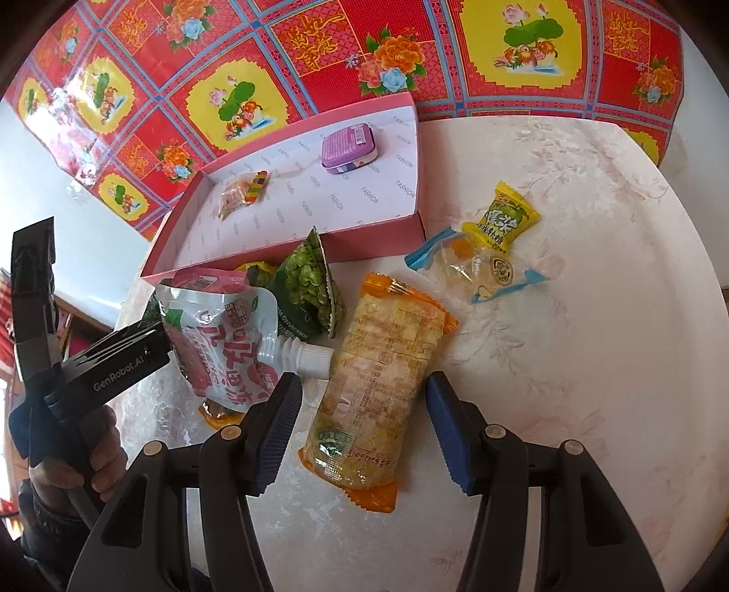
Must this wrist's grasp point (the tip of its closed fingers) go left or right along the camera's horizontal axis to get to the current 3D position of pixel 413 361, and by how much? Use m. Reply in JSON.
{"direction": "right", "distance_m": 0.020}

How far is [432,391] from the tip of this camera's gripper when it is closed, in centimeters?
3.5

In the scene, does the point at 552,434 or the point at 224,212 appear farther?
the point at 224,212

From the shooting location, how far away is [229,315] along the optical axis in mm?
110

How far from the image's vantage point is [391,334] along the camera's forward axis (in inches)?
4.75

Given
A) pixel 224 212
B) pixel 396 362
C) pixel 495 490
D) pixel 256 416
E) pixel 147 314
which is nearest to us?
pixel 495 490

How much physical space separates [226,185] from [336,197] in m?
0.19

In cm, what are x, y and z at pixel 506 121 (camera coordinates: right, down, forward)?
(12.9, -16.8, 19.0)

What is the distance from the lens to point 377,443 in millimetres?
105

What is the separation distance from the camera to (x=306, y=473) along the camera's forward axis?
124mm

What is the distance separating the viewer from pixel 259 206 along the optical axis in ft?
0.79

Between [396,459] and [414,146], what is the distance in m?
0.22

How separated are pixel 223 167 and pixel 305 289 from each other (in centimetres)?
27.4

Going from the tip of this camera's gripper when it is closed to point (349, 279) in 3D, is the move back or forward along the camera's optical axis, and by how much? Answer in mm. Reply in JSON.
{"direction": "forward", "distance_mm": 38}

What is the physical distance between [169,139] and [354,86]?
240mm

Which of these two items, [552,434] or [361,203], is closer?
[552,434]

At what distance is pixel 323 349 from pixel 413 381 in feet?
0.14

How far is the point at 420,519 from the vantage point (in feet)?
0.32

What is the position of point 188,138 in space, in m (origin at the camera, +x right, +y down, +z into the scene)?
(-0.216, -0.205, 0.247)

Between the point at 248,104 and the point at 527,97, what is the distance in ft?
0.93

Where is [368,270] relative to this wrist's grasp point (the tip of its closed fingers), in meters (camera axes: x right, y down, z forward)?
(0.001, -0.057, 0.037)

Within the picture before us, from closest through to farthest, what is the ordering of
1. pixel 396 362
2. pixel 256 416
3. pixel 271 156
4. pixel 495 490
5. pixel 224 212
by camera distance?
1. pixel 495 490
2. pixel 256 416
3. pixel 396 362
4. pixel 224 212
5. pixel 271 156

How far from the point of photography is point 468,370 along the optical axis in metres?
0.12

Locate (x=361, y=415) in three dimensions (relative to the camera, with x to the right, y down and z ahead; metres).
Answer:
(-0.001, 0.045, 0.109)

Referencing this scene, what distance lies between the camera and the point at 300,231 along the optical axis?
20.2cm

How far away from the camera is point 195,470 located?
0.198 ft

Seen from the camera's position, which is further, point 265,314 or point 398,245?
point 398,245
